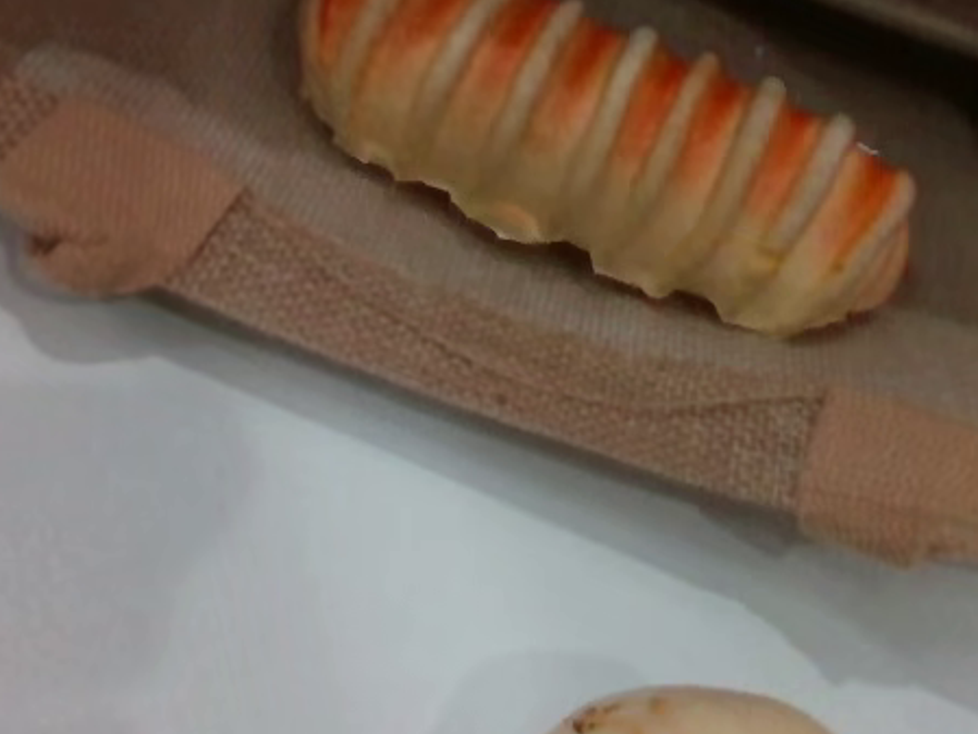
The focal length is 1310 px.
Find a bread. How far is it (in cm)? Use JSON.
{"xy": [560, 125], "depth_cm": 27.2}
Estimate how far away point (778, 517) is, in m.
0.274
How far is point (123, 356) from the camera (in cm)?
24.8
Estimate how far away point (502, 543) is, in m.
0.248
